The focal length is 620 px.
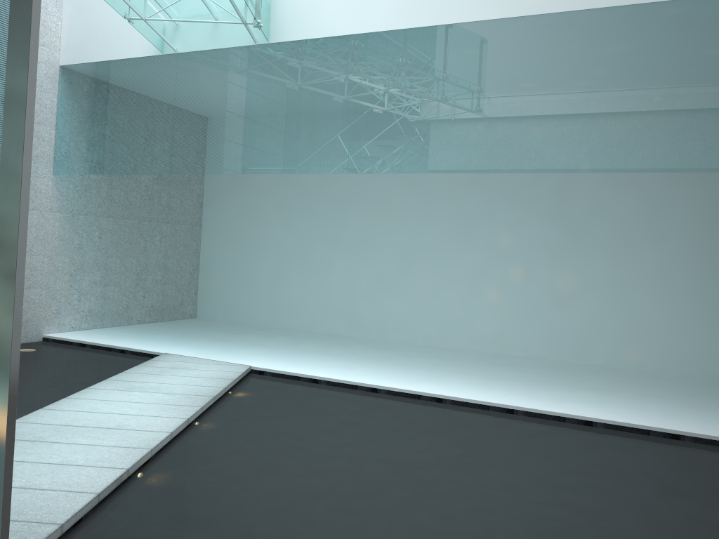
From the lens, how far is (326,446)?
328cm

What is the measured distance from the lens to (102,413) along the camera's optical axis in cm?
344

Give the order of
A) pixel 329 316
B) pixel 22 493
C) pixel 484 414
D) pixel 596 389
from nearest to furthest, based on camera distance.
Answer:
pixel 22 493, pixel 484 414, pixel 596 389, pixel 329 316

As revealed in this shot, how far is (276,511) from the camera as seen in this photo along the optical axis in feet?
7.96

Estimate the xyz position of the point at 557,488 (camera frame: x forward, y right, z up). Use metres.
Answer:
(2.85, 0.90, -1.10)

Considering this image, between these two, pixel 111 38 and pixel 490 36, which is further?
pixel 111 38

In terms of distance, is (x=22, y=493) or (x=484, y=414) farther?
(x=484, y=414)

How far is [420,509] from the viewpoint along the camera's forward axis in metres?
2.53

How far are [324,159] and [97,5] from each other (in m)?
2.95

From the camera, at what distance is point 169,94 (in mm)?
5527

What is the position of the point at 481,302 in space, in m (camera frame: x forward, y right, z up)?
(6.62, 1.30, -0.58)

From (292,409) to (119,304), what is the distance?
12.3ft

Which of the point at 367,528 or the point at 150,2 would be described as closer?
the point at 367,528

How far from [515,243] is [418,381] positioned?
2.30 meters

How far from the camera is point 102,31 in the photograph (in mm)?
5887

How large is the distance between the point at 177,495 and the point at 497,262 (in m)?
4.67

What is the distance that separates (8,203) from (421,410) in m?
3.02

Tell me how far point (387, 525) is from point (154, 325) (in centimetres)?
548

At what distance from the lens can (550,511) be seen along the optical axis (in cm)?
258

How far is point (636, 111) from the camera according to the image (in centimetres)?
394

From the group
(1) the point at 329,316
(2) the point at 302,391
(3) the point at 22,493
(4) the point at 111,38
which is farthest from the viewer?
(1) the point at 329,316

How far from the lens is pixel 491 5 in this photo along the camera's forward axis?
171 inches

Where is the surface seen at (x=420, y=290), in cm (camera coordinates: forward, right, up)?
(691, 67, -48)
